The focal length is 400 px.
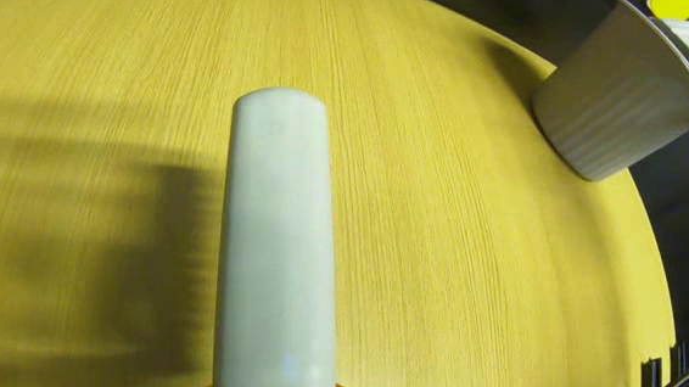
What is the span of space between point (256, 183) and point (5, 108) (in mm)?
249

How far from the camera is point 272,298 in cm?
11.2

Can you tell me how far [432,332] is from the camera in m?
0.282

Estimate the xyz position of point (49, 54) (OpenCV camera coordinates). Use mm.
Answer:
(-249, -146, 248)

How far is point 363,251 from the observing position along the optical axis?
29.1 centimetres

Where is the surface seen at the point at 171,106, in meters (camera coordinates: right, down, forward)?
(-0.133, -0.080, 0.277)

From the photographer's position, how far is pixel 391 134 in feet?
1.213

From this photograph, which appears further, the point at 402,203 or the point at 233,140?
the point at 402,203

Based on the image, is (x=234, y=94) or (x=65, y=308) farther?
(x=234, y=94)

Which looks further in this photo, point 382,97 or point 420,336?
point 382,97

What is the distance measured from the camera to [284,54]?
365 mm

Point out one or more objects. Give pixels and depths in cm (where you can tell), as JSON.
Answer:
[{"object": "wooden desktop", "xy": [3, 129], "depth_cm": 20.1}, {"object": "ribbed bin", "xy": [617, 94]}, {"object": "small white broom", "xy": [278, 252], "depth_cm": 11.9}]

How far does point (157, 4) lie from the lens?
0.332m

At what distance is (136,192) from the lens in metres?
0.232

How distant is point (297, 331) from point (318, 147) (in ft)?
0.249

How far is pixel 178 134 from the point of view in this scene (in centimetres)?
26.8

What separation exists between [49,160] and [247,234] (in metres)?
0.197

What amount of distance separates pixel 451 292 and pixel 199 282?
0.663 ft
